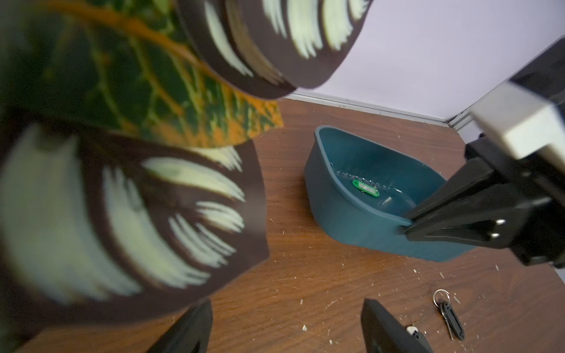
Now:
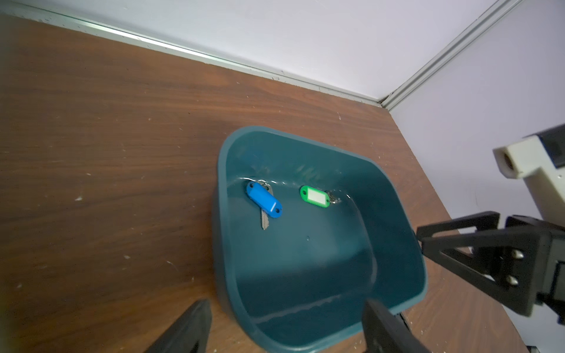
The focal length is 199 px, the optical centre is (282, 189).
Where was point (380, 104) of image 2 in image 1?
[447, 124]
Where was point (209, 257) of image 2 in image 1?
[294, 222]
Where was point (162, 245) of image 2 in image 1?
[269, 209]
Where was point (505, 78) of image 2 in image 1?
out of view
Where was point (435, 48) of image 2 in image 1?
[511, 67]
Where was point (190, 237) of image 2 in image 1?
[283, 207]
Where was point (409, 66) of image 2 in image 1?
[480, 87]
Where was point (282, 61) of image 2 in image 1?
[347, 92]
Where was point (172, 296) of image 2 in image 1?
[274, 238]
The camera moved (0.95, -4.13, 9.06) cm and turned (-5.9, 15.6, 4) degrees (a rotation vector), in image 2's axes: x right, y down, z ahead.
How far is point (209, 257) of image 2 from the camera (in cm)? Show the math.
Same point in image 1: (294, 222)
Lens distortion: small
With the camera's turn undone = (294, 222) rotated by (5.9, -15.6, -4) degrees = (241, 203)
Parallax in y = 203 − 257 = -54 px
Pixels from centre = 203 − 189 = 14 px
Depth = (focal length × move down − pixels from centre × move ahead) ÷ parallax = (199 × (-4.13) − 14 × 9.06) ÷ (-54) = (-821.87 − 126.84) ÷ (-54) = -948.71 ÷ (-54) = 17.6 cm
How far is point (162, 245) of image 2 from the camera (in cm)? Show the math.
Same point in image 1: (269, 209)
Lens distortion: small
With the camera's turn undone = (269, 209) rotated by (5.9, -15.6, -4) degrees = (213, 192)
Parallax in y = 192 − 245 = -53 px
Pixels from centre = 192 − 189 = 3 px
Depth = (focal length × move down − pixels from centre × move ahead) ÷ parallax = (199 × (-4.13) − 3 × 9.06) ÷ (-53) = (-821.87 − 27.18) ÷ (-53) = -849.05 ÷ (-53) = 16.0 cm
